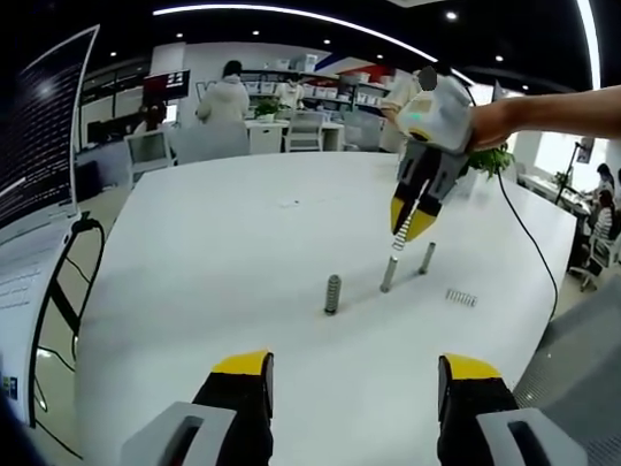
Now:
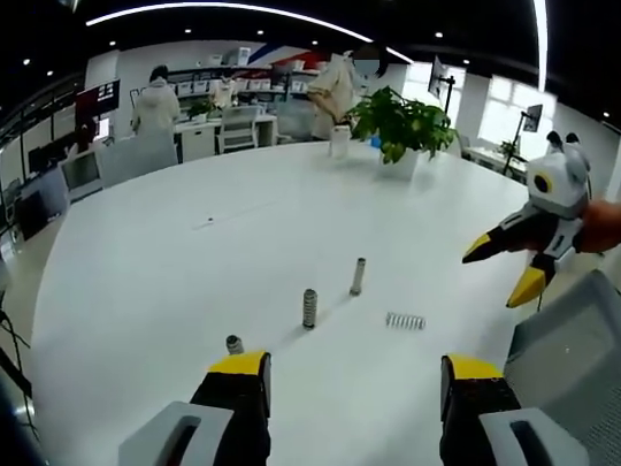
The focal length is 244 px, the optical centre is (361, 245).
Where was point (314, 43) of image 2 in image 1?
[379, 57]
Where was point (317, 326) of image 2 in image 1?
[391, 290]
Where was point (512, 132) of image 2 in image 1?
[566, 163]
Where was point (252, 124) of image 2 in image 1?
[318, 130]
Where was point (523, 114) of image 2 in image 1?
[577, 144]
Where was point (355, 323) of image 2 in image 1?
[421, 293]
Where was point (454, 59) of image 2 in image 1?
[514, 84]
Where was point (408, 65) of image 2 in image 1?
[470, 86]
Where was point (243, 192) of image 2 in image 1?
[322, 186]
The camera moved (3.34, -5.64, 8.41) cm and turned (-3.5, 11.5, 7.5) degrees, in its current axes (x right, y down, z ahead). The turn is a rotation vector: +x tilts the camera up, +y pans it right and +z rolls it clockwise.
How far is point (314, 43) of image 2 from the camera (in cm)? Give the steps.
Same point in image 1: (379, 57)
Lens distortion: too large to triangulate
Depth by eye ≈ 449.5 cm
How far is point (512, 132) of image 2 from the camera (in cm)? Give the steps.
Same point in image 1: (566, 163)
Lens distortion: too large to triangulate
Depth by eye ≈ 410.9 cm
